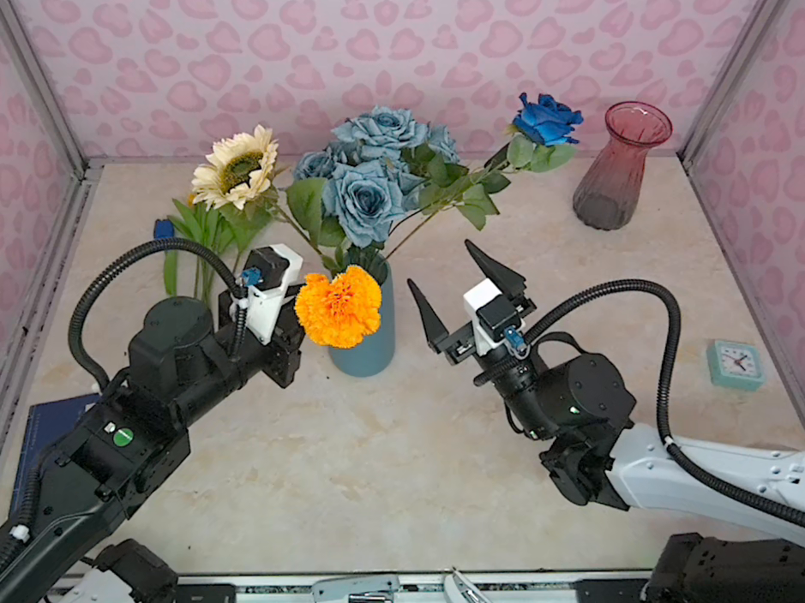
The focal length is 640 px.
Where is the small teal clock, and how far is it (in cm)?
(737, 365), 93.3 cm
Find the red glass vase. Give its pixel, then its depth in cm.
(607, 196), 107.0 cm
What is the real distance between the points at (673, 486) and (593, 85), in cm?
77.7
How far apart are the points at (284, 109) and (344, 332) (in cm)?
68.1
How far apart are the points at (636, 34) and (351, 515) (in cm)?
86.7
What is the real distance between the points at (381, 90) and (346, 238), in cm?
52.1
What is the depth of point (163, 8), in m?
1.016
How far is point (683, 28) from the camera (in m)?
1.064
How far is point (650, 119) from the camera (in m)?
1.010
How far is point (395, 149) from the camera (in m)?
0.682
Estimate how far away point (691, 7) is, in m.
1.040
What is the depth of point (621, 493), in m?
0.598
